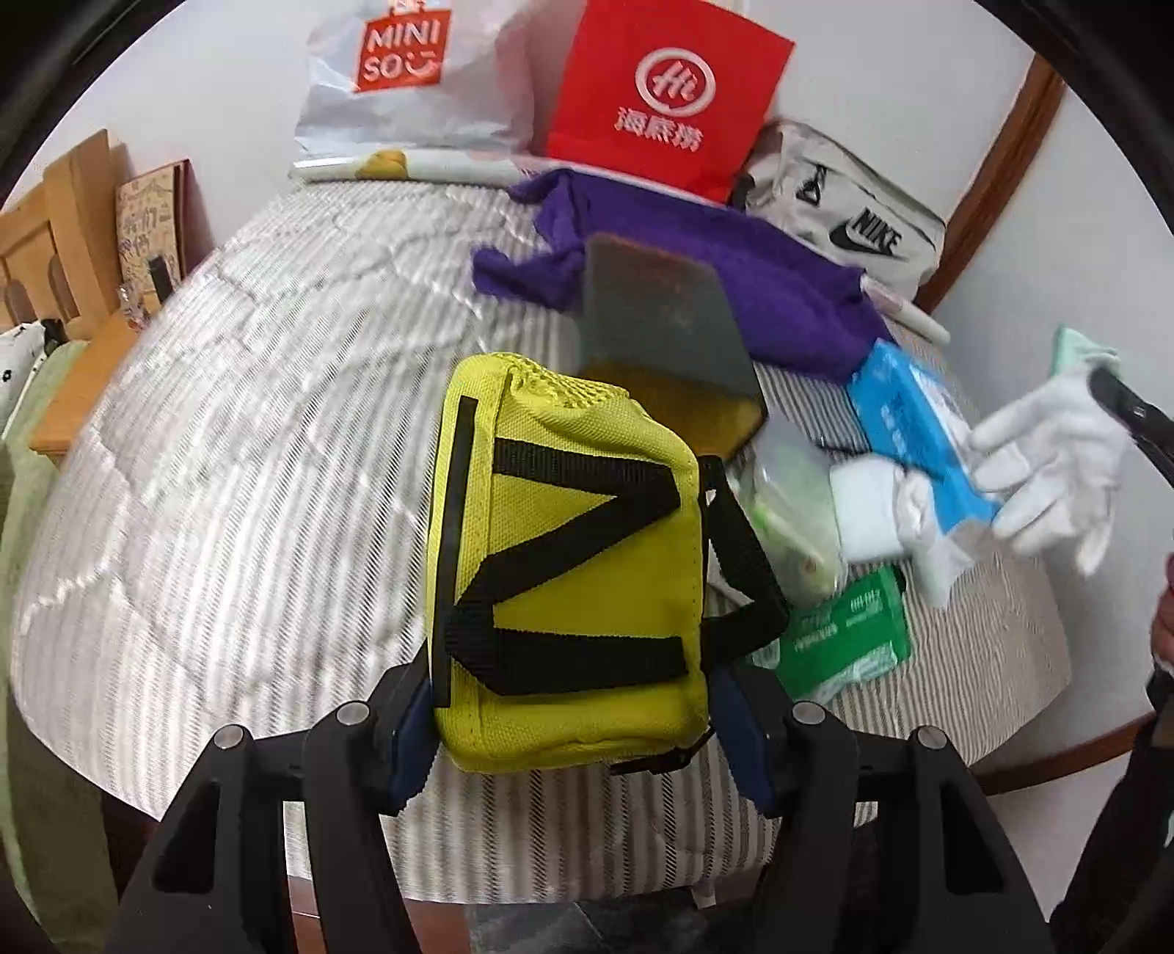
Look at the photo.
> Planning a pinch grasp: is the yellow pouch seen at <569, 580> narrower than the 1in finger gap?
No.
> Work out how far the yellow pouch seen at <569, 580> is from the camera's viewpoint. Use a full sentence.
From the lens, the yellow pouch seen at <569, 580> is about 3.7in away.
> Work out which of the blue packet seen at <918, 434> and the striped bed seen at <221, 441> is closer to the camera. Use a full sentence.
Weighing the blue packet seen at <918, 434> against the striped bed seen at <221, 441> for camera distance, the nearer is the striped bed.
> What distance separates the green packet seen at <844, 639> from the camera? Use a full sentence.
From the lens, the green packet seen at <844, 639> is about 7.2in away.
